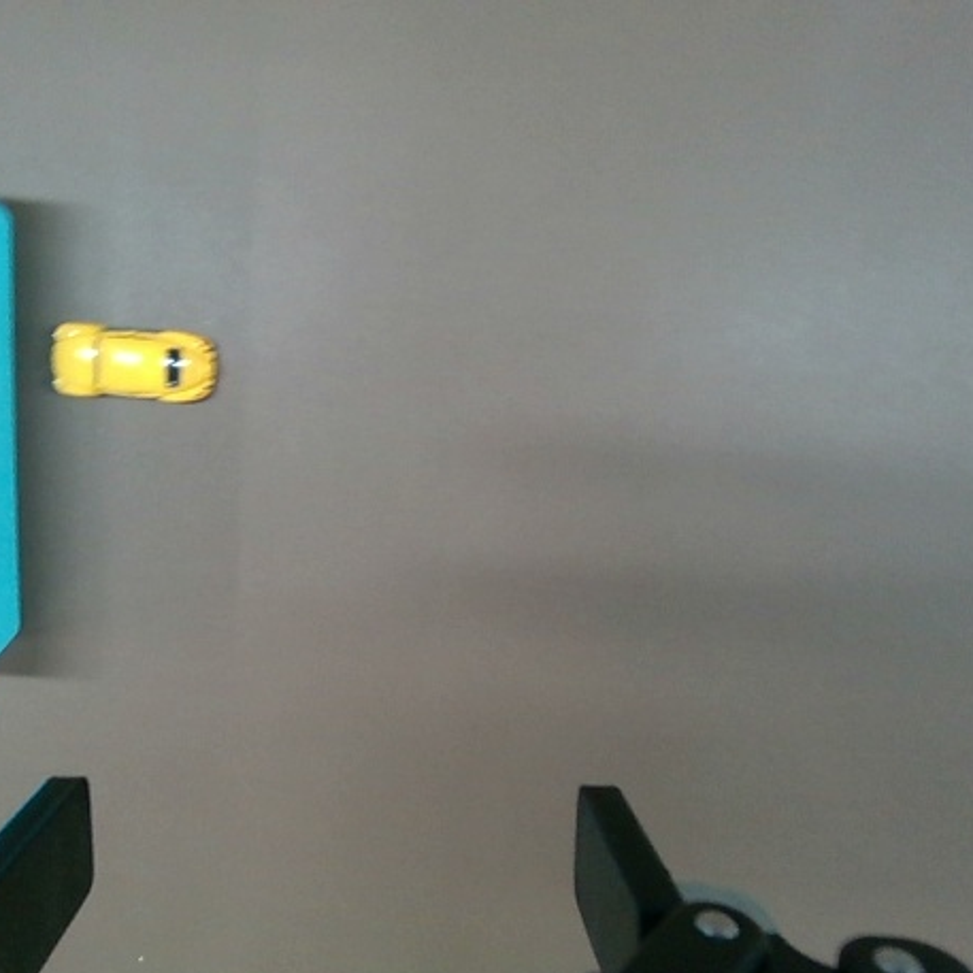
- Determine the displacement, expressed in the gripper frame, that brings the fingertips to the yellow beetle car at (99, 360). [cm] Return JSON. Positive means right and up and forward.
- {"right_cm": -18.0, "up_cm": 13.3, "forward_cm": 38.7}
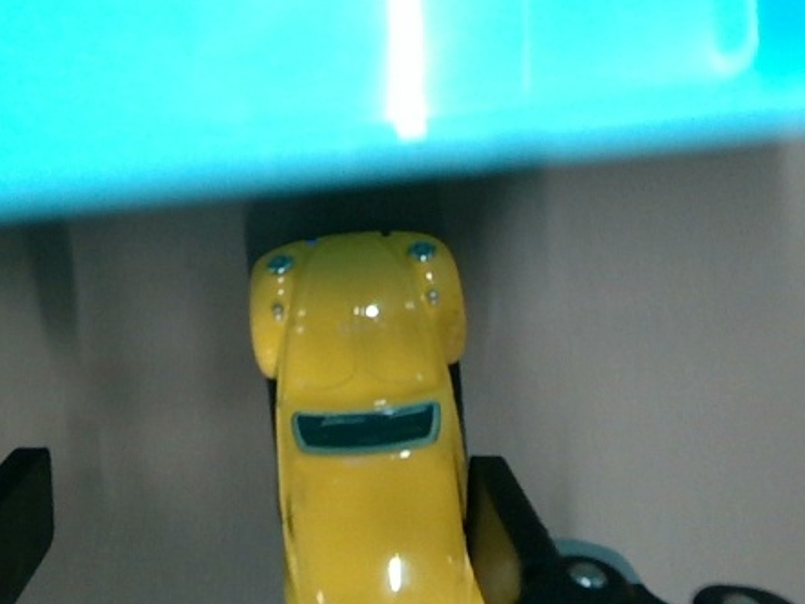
- Determine the displacement, expressed in the gripper frame, that brings the fingertips to the yellow beetle car at (357, 315). [cm] Return JSON. Use signs: + is right and up and forward.
- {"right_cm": 2.2, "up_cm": 4.4, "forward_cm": -0.9}
